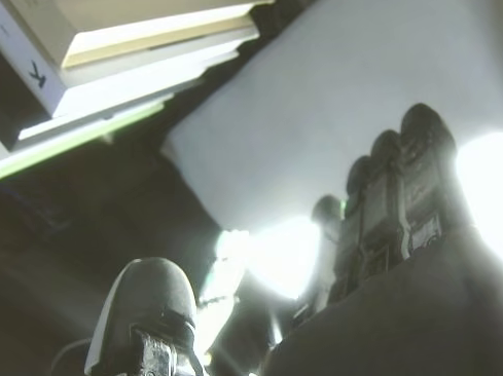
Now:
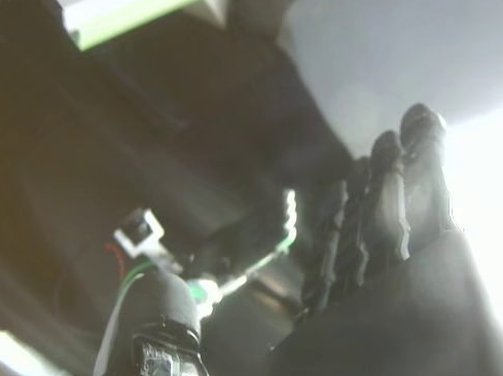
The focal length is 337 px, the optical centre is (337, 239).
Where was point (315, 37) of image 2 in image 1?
[195, 150]
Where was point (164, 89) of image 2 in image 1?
[44, 194]
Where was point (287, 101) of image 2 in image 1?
[172, 198]
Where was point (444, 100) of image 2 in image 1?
[302, 197]
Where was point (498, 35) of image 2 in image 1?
[327, 156]
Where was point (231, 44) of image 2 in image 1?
[117, 154]
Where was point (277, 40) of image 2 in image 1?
[161, 150]
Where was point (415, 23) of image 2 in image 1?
[272, 146]
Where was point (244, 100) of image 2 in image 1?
[129, 199]
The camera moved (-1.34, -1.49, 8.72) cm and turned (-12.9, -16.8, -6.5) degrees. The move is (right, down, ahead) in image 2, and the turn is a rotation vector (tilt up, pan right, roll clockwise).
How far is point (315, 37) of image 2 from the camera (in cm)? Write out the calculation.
In image 1: (195, 150)
Lens distortion: small
With the camera's turn undone = (195, 150) rotated by (12.9, 16.8, 6.5) degrees = (309, 61)
Parallax in y = 61 - 37 = 24 px
Pixels from centre = 61 - 239 = -178 px
Depth = (focal length · move down - pixels from centre · move ahead) / parallax = (337 · (-1.49) - (-178) · 8.72) / 24 = (-502.13 - (-1552.16)) / 24 = 1050.03 / 24 = 43.8 cm
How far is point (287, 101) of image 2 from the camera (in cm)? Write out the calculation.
In image 1: (172, 198)
Lens distortion: small
With the camera's turn undone = (172, 198) rotated by (12.9, 16.8, 6.5) degrees = (286, 112)
Parallax in y = 112 - 101 = 11 px
Pixels from centre = 112 - 239 = -127 px
Depth = (focal length · move down - pixels from centre · move ahead) / parallax = (337 · (-1.49) - (-127) · 8.72) / 11 = (-502.13 - (-1107.44)) / 11 = 605.31 / 11 = 55.0 cm
